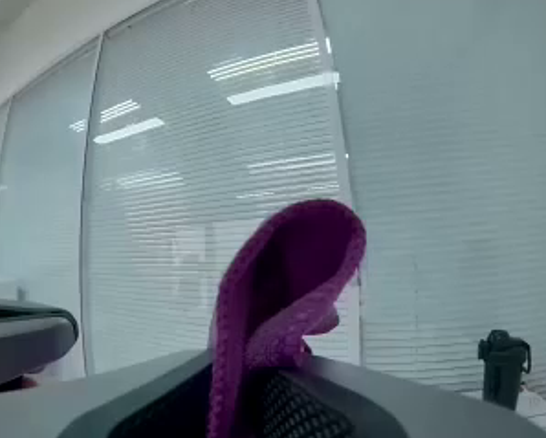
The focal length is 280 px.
At which pixel can you see the cloth, and how far away, in cm? (Use "n/a" if it's out of view.) -> (262, 354), 8.5 cm
Distance between the surface at (163, 250) and the surface at (299, 197) please -> About 52.0 cm.
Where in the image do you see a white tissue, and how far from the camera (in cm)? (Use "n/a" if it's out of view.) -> n/a
